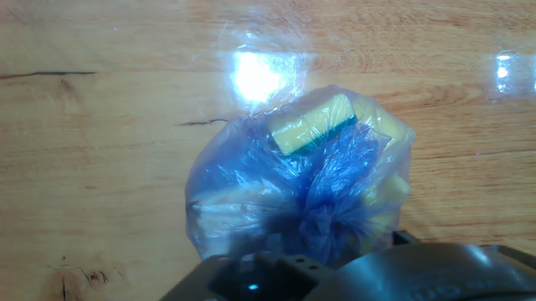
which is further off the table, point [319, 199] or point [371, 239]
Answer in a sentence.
The one that's higher is point [319, 199].
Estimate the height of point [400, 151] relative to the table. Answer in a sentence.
Measured up from the table, point [400, 151] is at 0.07 meters.
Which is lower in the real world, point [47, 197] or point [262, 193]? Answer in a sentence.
The one that's lower is point [47, 197].
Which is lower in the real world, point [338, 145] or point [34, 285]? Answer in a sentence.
The one that's lower is point [34, 285].
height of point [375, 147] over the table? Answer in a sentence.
Relative to the table, the height of point [375, 147] is 0.10 meters.
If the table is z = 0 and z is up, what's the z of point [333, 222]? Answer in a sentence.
Point [333, 222] is 0.11 meters above the table.
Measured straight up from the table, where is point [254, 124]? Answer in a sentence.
Relative to the table, the height of point [254, 124] is 0.08 meters.
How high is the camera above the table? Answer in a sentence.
The camera is 0.42 meters above the table.
